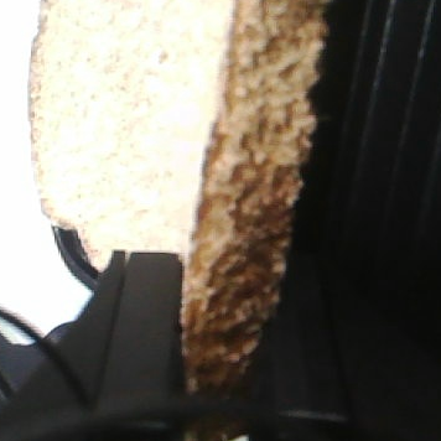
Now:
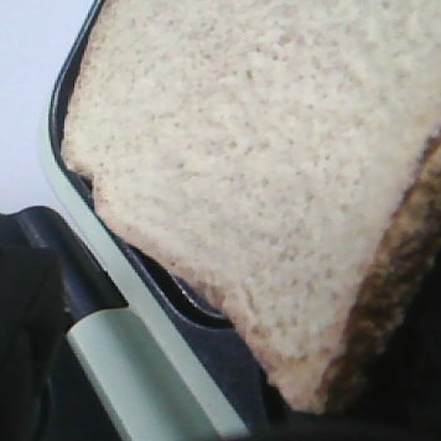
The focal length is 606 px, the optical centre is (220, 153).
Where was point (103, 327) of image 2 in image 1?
hidden
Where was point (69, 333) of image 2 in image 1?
out of view
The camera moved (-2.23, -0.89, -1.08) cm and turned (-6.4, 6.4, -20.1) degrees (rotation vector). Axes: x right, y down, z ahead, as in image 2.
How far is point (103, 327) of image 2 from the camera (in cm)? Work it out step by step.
Same point in image 1: hidden, so can't triangulate
Depth: about 16.6 cm
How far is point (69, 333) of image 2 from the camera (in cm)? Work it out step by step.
Same point in image 1: out of view, so can't triangulate
Depth: about 16.2 cm
